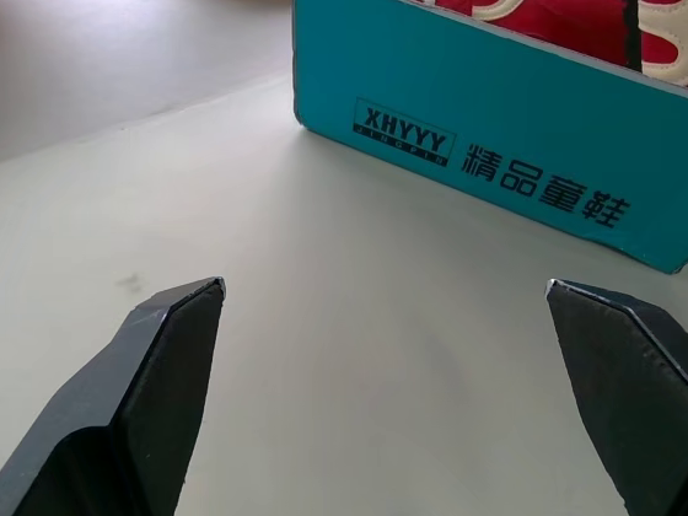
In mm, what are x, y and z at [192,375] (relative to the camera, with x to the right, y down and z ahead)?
(-26, 20, 83)

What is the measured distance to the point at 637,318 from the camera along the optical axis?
7.5cm

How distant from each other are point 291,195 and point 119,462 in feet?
0.62

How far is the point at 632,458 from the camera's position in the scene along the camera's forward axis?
0.07 metres

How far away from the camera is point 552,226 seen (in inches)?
9.05

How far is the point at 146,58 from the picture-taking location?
0.30 m

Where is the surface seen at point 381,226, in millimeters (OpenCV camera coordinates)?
(18, -15, 231)

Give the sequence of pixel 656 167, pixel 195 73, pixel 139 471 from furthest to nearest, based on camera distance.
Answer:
1. pixel 195 73
2. pixel 656 167
3. pixel 139 471

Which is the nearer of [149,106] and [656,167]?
[656,167]

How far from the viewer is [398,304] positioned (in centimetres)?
20.6

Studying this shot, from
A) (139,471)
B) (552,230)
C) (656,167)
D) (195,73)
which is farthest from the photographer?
(195,73)

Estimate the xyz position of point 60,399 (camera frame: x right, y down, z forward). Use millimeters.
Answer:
(-37, 19, 62)

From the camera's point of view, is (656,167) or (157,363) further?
(656,167)

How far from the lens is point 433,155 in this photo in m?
0.23

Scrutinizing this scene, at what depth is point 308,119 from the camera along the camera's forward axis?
0.25 m

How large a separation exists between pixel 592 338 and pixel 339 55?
0.17m

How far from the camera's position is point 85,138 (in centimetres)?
25.8

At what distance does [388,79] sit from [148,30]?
0.656 ft

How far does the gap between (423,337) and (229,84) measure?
0.19 meters

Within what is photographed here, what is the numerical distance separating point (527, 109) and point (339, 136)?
9.4cm

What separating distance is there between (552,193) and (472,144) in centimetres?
4.1

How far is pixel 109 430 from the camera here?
5.8 centimetres

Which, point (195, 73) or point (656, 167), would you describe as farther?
point (195, 73)
